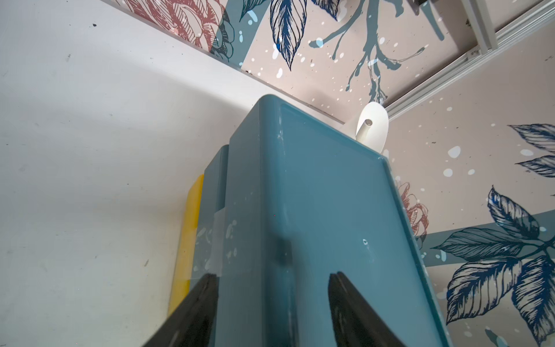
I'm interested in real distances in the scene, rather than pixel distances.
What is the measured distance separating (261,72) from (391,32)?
0.37 m

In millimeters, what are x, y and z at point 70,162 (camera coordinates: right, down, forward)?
(-253, -9, 242)

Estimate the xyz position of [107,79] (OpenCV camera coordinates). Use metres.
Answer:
(-0.265, -0.135, 0.308)

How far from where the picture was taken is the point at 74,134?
25.5cm

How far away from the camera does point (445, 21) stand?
532 mm

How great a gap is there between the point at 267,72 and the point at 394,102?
0.50 metres

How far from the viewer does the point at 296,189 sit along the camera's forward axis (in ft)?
0.44

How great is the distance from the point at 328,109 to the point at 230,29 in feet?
1.43

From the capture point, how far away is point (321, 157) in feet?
0.55

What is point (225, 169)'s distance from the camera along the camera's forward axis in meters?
0.20

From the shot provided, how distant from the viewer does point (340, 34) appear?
518mm

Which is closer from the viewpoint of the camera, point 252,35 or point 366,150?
point 366,150

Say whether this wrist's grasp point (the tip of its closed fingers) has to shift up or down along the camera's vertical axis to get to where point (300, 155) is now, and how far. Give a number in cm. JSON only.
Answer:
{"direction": "up", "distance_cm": 6.1}

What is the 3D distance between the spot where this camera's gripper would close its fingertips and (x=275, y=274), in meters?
0.004

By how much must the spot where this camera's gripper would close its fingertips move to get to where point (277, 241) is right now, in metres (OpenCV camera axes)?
(0.002, -0.014, 0.011)

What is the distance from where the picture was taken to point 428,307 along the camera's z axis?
173 millimetres

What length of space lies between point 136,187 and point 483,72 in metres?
0.91

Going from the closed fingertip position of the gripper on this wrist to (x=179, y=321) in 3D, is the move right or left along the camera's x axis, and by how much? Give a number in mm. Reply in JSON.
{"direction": "left", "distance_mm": 31}

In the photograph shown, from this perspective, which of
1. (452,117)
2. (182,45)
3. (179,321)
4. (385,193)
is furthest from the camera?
(452,117)

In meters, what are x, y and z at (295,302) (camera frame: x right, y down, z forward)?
(0.011, 0.064, 0.099)

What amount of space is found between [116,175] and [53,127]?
88mm

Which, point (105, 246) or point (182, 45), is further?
point (182, 45)

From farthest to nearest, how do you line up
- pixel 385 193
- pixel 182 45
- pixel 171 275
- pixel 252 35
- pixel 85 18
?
pixel 252 35 → pixel 182 45 → pixel 85 18 → pixel 171 275 → pixel 385 193

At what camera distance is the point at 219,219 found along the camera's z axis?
167 mm

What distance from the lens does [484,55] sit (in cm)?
56.1

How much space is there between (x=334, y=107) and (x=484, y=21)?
41.2 centimetres

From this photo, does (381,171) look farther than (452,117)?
No
